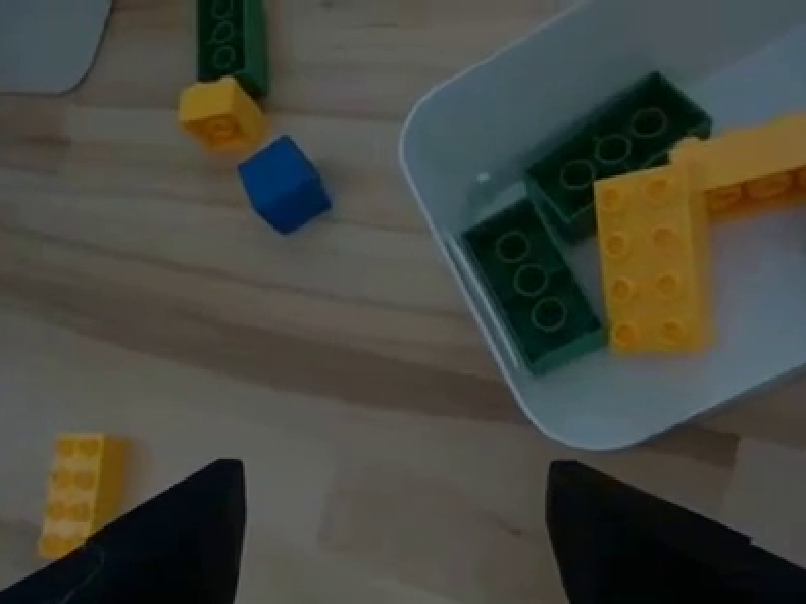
Sweeping your gaze from the left side of the picture, which of the small yellow block located at column 221, row 115 or the yellow brick located at column 651, row 217 would you notice later?
A. the yellow brick
B. the small yellow block
=> A
With zero at the image's left edge, would a horizontal ruler reading at the small yellow block located at column 221, row 115 exceed one at the yellow brick located at column 651, row 217?
A. no
B. yes
=> A
To crop the yellow brick located at column 651, row 217 out of the photo while keeping the small yellow block located at column 221, row 115, which edge should you trim from: top or bottom?
A. top
B. bottom
=> B
Which is safer from a crop that removes the top part of the photo, the small yellow block located at column 221, row 115 or the yellow brick located at column 651, row 217?
A. the yellow brick
B. the small yellow block
=> A
Suppose a depth-based mist overlay is applied to the picture. Which of the yellow brick located at column 651, row 217 or the small yellow block located at column 221, row 115 would be hidden more by the mist?
A. the small yellow block
B. the yellow brick
=> A
